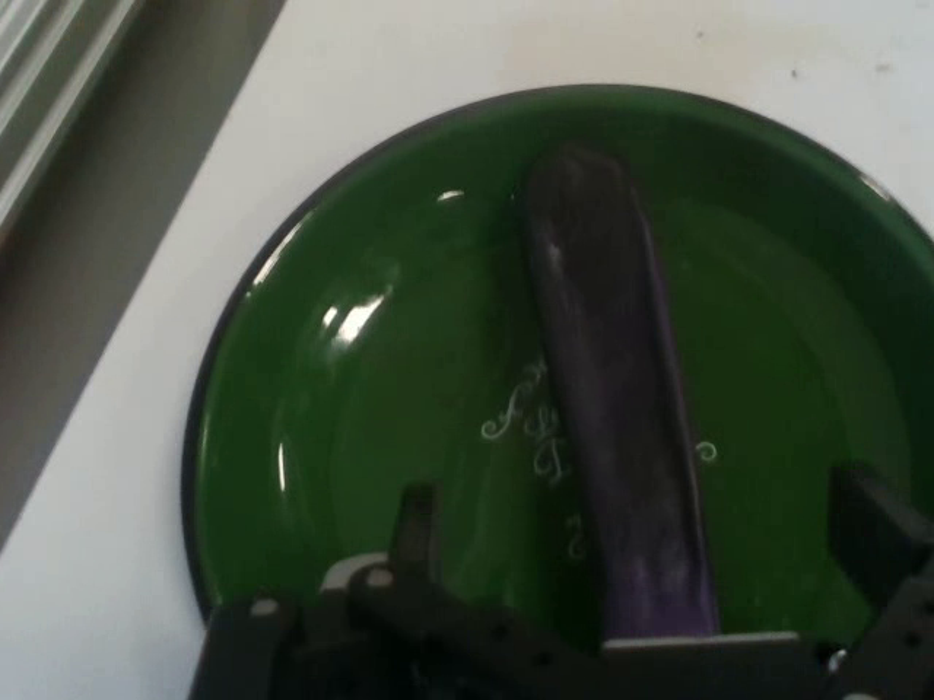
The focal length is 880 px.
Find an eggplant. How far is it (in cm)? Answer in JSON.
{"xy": [619, 436], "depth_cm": 23.8}
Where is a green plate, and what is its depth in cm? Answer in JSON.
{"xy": [337, 350], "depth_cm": 27.8}
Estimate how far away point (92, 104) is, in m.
0.468
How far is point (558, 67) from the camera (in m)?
0.320
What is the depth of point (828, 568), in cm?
24.4
